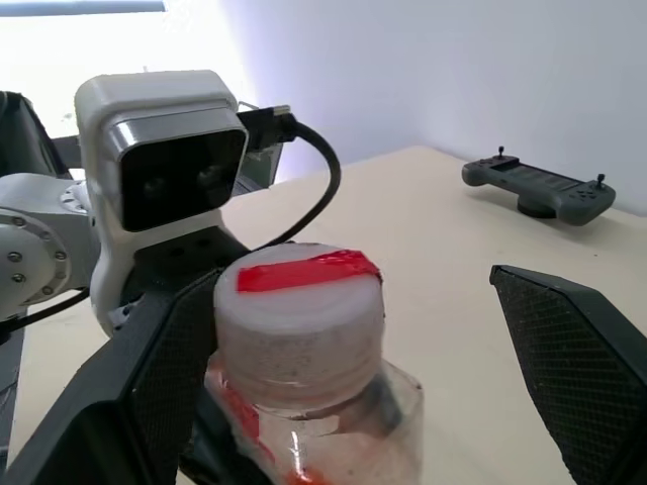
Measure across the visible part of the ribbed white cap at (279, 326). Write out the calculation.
Real size ≈ 3.7 cm
Edges: (217, 326), (383, 326)
Size in pixels = 383 − 217 = 166 px
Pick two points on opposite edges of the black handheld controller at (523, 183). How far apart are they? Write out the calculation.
Real size ≈ 21.2 cm
Edges: (463, 167), (609, 207)
Size in pixels = √((609 − 463)² + (207 − 167)²) = 151 px
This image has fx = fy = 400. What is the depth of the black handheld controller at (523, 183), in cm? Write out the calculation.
Depth = focal length × real size / size in pixels = 400 × 21.2 / 151 = 56.2 cm
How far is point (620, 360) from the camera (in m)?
0.061
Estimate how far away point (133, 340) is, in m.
0.066
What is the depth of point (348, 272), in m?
0.095
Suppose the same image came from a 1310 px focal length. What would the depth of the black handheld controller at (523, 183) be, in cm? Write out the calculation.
Depth = focal length × real size / size in pixels = 1310 × 21.2 / 151 = 183.9 cm
